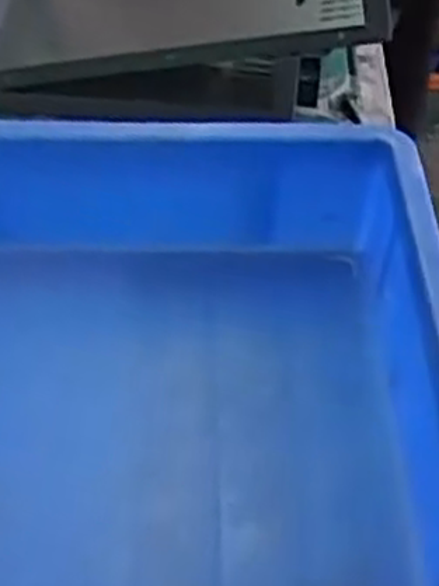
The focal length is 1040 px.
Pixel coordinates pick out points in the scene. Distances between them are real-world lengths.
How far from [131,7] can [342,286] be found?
1.082ft

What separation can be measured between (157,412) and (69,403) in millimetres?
43

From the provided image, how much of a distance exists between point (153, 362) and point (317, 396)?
8.5 centimetres

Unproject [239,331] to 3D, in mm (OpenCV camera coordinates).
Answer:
(10, 20, 538)

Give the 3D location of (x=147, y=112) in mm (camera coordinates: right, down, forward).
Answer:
(-46, -116, 667)

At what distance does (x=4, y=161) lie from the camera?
53.8 cm

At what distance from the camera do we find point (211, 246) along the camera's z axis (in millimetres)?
568

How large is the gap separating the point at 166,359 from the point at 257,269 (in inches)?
3.08

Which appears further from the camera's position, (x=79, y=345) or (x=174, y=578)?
(x=79, y=345)

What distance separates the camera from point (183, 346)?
0.532 metres

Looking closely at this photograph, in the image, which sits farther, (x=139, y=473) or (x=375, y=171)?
(x=375, y=171)

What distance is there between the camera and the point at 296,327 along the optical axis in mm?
542

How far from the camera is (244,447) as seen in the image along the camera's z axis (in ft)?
1.577

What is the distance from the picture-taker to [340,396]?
0.508 m

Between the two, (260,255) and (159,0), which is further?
(159,0)

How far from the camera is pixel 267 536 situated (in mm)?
449

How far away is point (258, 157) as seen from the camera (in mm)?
534

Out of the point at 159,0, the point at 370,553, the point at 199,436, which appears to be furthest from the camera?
the point at 159,0

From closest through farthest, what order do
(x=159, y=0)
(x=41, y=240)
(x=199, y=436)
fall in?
(x=199, y=436)
(x=41, y=240)
(x=159, y=0)

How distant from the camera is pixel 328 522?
451 millimetres

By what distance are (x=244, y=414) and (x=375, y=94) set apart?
0.306 metres

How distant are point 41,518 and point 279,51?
32.2cm

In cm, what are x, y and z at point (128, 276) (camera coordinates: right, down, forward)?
(-4.9, -0.9, 56.4)
